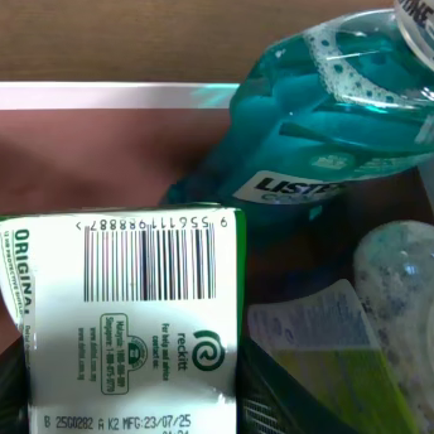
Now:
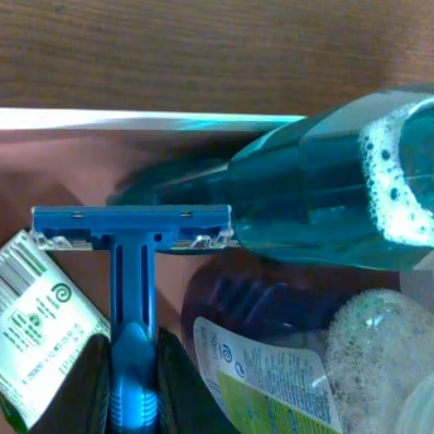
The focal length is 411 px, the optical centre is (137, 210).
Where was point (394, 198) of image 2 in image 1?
[338, 71]
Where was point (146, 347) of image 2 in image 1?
moved
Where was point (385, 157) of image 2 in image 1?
[325, 44]
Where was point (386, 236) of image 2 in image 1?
[337, 98]
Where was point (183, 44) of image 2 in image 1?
hidden
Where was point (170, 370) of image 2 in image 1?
on the gripper
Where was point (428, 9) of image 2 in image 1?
out of view
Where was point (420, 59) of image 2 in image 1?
out of view
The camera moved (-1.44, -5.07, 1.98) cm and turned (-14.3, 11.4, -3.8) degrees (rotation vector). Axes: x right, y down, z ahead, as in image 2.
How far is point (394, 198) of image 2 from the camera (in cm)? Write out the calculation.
Same point in image 1: (338, 71)
Lens distortion: small
With the camera's turn undone = (338, 71) rotated by (14.3, -11.4, 3.8) degrees = (273, -27)
Parallax in y = -27 - 198 = -225 px
Pixels from centre = -27 - 210 = -237 px
Depth = (focal length × move down - pixels from centre × move ahead) / parallax = (411 × (-5.07) - (-237) × 1.98) / (-225) = (-2083.77 - (-469.26)) / (-225) = -1614.51 / (-225) = 7.2 cm
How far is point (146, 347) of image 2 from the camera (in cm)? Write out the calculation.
Same point in image 1: it moved, so can't triangulate
Estimated depth ≈ 8.1 cm
